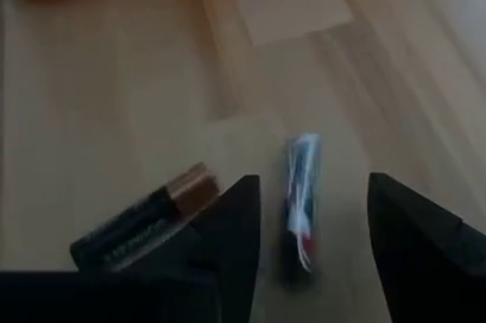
**Question:** What is the real-world size of the silvery battery located at (300, 202) at its longest? Reply in plain English.
**Answer:** Estimated 5 centimeters.

